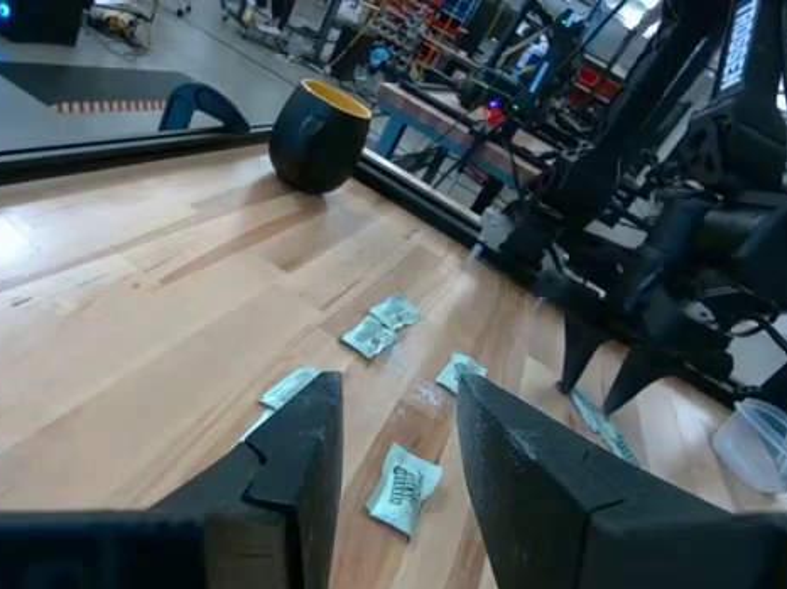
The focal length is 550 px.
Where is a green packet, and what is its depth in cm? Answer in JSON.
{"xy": [411, 475], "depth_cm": 33.1}
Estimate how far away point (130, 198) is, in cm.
44.7
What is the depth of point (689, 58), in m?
0.590
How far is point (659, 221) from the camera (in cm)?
48.1
